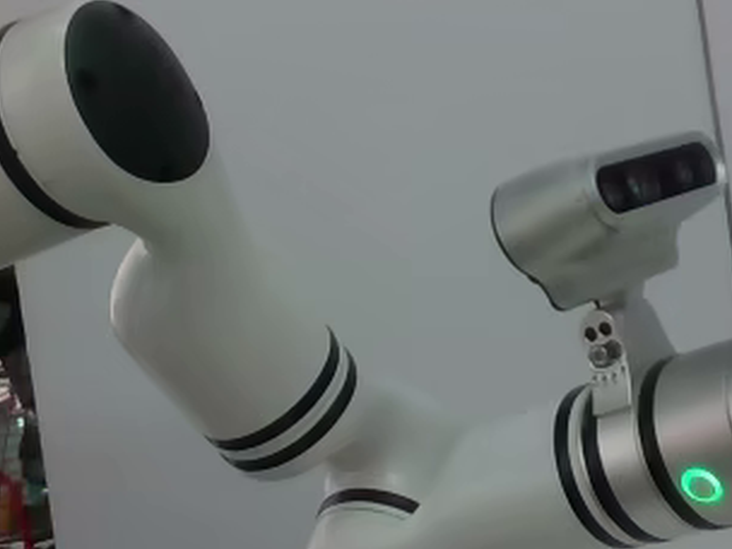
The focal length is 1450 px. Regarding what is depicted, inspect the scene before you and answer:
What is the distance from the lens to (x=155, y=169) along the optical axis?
1.395 feet

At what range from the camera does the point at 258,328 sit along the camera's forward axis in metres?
0.48

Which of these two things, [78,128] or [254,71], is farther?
[254,71]

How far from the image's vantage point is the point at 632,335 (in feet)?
1.67

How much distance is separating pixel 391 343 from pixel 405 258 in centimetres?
4.8

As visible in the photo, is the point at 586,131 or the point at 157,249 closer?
the point at 157,249

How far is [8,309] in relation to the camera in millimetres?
1543

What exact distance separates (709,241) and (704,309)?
1.46 inches

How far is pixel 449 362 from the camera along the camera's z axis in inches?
32.01

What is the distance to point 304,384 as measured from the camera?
19.59 inches

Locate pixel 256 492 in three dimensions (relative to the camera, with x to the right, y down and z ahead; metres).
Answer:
(-0.061, 0.121, 0.822)

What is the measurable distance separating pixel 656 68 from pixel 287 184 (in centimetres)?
21.5

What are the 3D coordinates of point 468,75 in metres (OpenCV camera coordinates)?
(0.057, -0.110, 0.803)

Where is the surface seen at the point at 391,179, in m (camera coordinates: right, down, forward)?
(0.014, -0.053, 0.812)

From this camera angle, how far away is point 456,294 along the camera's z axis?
81.0cm

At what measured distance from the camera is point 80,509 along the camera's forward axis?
0.84m

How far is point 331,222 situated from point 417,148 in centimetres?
6.4

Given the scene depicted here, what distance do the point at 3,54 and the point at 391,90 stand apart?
1.365 ft

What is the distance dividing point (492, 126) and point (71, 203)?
417mm

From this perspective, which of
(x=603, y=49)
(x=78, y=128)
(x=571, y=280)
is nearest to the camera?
(x=78, y=128)

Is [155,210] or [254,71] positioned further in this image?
[254,71]

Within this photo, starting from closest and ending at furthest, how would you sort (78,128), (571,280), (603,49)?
(78,128), (571,280), (603,49)

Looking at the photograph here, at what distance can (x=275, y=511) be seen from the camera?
82.3 cm
